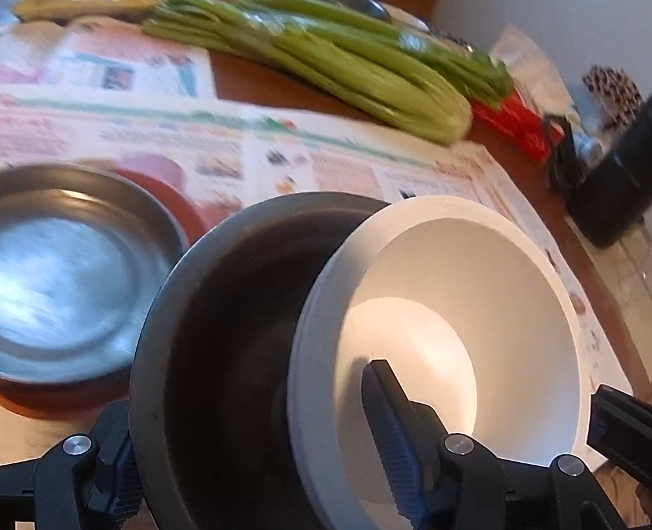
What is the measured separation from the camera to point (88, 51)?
0.314m

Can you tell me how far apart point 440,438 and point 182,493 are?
60mm

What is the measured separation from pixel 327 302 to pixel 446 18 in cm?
141.7

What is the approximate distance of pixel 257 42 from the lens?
0.382 m

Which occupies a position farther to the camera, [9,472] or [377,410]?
[377,410]

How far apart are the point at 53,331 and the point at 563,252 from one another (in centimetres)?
49.7

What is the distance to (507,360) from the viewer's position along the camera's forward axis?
0.457ft

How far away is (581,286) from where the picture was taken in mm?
393

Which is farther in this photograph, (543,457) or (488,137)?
(488,137)

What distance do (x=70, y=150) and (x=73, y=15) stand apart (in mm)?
269

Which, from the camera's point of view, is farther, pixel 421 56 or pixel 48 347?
pixel 421 56

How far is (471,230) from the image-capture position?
122 mm

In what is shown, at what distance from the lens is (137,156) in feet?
0.843

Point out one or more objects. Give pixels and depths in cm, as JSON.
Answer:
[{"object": "bowls", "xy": [442, 339], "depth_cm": 14.6}]

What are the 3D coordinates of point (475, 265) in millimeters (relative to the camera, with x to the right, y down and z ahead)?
(53, 0, 132)

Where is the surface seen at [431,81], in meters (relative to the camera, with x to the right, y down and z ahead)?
(0.122, -0.201, 0.395)

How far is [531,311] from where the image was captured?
131 mm

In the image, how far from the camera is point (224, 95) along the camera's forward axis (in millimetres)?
344
